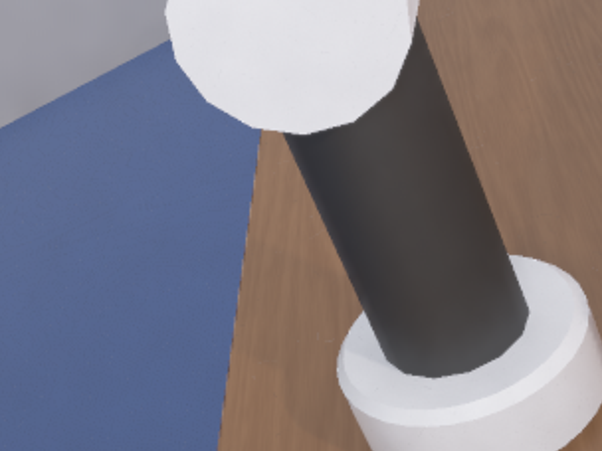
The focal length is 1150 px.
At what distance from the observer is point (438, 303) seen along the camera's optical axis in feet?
1.313

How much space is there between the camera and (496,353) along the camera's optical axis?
415 mm

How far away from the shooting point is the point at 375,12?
0.330 meters

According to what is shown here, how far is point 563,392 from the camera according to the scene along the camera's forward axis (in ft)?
1.337

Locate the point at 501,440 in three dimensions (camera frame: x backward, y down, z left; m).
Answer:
(-0.406, 0.073, -0.068)

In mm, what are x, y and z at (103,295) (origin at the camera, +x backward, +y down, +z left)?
(-2354, 145, 405)

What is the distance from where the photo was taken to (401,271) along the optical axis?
0.395m

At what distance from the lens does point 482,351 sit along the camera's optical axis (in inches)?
16.26

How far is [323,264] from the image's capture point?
579mm

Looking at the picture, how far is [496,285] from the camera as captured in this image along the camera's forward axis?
40.8 cm

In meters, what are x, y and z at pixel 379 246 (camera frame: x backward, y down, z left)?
(-0.391, 0.007, -0.026)

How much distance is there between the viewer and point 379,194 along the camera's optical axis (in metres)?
0.379
